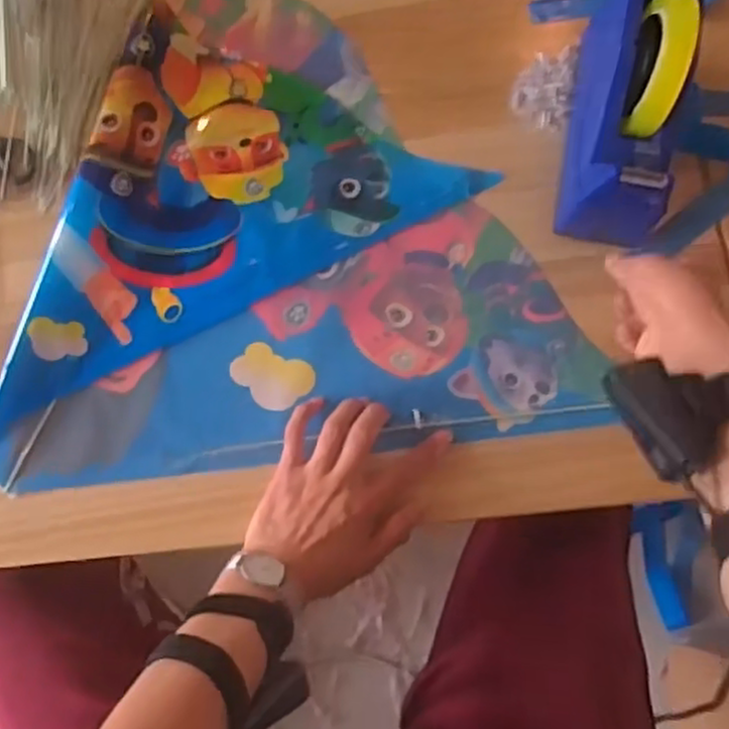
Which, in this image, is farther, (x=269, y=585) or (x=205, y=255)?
(x=205, y=255)

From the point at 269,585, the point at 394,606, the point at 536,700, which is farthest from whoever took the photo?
the point at 394,606

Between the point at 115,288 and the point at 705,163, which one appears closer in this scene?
the point at 115,288

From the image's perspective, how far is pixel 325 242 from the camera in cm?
66.7

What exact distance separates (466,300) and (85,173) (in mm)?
353

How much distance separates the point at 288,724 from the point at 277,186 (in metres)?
0.784

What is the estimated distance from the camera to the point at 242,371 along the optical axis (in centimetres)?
62.3

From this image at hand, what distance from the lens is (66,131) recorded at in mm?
662

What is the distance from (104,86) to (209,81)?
10.0 centimetres

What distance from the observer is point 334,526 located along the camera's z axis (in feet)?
1.854

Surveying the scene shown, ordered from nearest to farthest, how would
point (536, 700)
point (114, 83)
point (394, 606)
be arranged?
point (536, 700), point (114, 83), point (394, 606)

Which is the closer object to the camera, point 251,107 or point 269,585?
point 269,585

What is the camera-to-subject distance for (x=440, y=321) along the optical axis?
25.79 inches

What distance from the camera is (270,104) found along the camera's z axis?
69.4 cm

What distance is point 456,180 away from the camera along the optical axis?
676 mm

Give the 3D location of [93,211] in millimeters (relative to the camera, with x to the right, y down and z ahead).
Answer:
(-241, -135, 633)

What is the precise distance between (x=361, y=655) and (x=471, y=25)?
829 millimetres

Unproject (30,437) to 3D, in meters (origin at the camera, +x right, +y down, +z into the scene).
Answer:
(-0.280, 0.061, 0.592)

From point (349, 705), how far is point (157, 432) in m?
0.642

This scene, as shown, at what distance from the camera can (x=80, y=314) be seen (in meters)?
0.617

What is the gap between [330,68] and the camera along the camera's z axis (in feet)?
2.313

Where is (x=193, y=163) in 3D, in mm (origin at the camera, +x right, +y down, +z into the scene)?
(-158, -183, 663)

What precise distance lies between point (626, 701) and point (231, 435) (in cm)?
37.0
